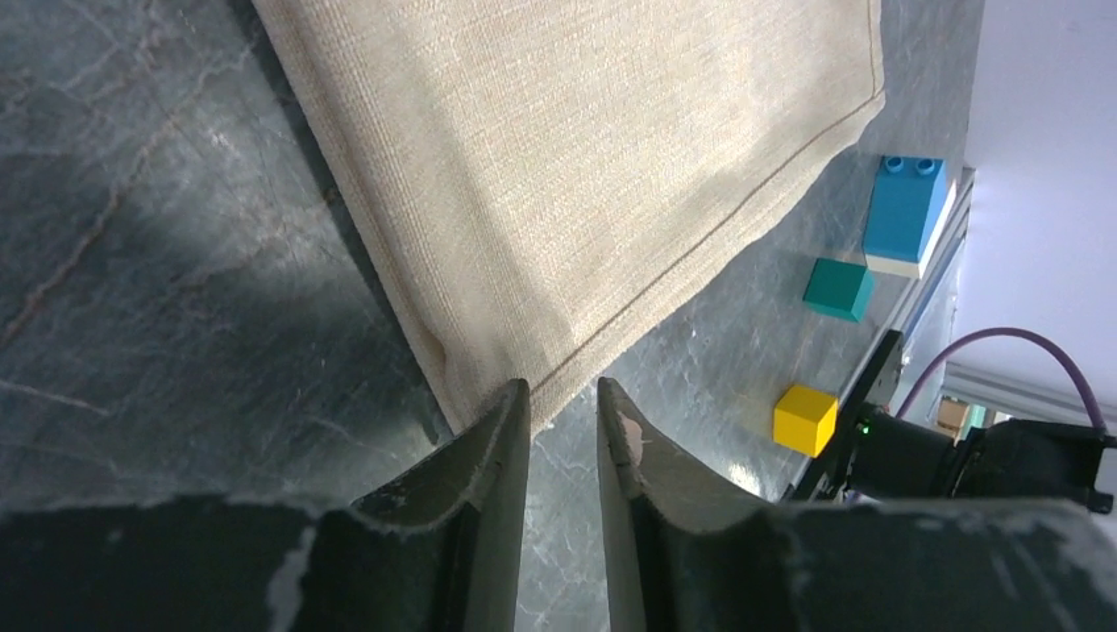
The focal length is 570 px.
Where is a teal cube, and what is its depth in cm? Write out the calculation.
Pixel: (839, 289)
Edges: (810, 280), (869, 298)
Apparent span = sqrt((869 - 810)**2 + (298 - 280)**2) = 62 px
True span ~ 3.1 cm
Depth = focal length * true span / apparent span = 570 * 3.1 / 62 = 28.5 cm
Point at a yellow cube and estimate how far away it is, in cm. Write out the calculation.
Pixel: (808, 407)
Edges: (774, 410), (834, 430)
Apparent span = sqrt((834 - 774)**2 + (430 - 410)**2) = 63 px
True span ~ 3.6 cm
Depth = focal length * true span / apparent span = 570 * 3.6 / 63 = 32.6 cm
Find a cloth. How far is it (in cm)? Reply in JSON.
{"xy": [576, 144], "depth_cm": 14.9}
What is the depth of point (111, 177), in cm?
8.5
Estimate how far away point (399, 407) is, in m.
0.13
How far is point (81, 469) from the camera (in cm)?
9.2
